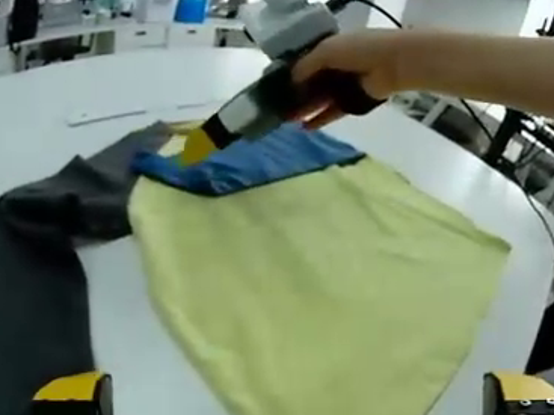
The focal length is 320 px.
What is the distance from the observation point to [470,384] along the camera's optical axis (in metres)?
0.17

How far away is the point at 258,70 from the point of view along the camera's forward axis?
2.736ft

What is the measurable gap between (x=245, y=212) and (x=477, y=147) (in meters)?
2.79

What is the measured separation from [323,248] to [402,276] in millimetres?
74

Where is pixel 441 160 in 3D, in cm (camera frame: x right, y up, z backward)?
(30.4, 9.4, -53.8)

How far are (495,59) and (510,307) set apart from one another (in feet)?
0.77

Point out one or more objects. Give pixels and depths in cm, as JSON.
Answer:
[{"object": "shirt", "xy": [313, 310], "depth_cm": 21.4}, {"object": "grey sleeve", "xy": [33, 293], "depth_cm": 17.1}]

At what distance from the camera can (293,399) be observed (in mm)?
157

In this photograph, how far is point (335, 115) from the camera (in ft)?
0.96

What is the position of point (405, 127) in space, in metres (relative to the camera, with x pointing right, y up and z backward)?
(0.282, 0.184, -0.660)

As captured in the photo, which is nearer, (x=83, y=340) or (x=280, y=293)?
(x=83, y=340)

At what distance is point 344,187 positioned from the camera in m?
0.36

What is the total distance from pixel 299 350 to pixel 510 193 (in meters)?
0.57

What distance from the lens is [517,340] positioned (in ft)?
0.70

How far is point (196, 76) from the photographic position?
2.253ft

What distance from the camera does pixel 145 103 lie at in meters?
0.49

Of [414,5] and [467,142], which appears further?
[414,5]

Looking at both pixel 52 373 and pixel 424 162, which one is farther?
pixel 424 162
